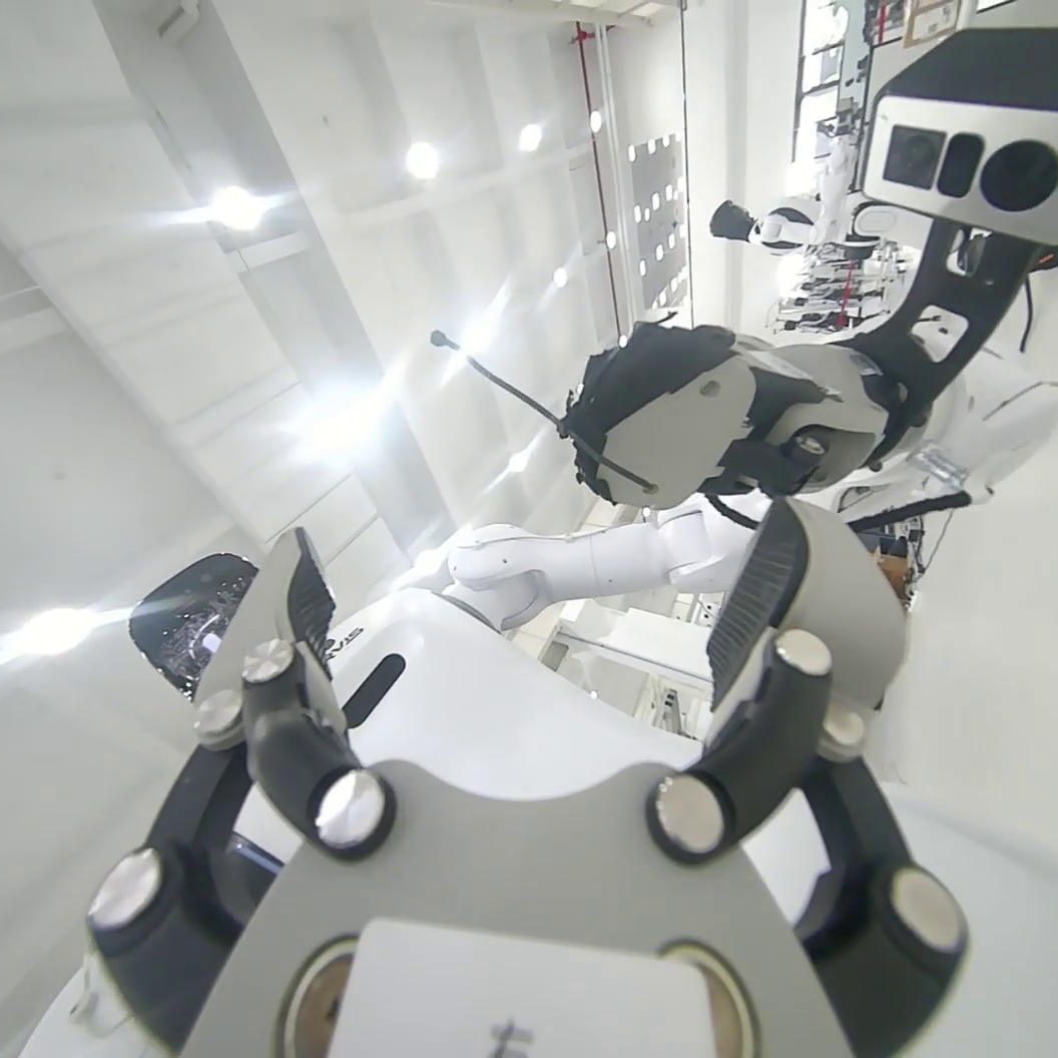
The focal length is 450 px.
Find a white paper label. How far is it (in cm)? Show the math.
Pixel: (429, 990)
Edge pixels: (348, 988), (705, 988)
Size in pixels = 705 - 348 = 357 px
Actual size ~ 3.5 cm
Distance = focal length * actual size / size in pixels = 450 * 3.5 / 357 = 4.4 cm
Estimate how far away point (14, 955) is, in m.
3.319
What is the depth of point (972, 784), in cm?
206.7
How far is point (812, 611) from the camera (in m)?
0.080
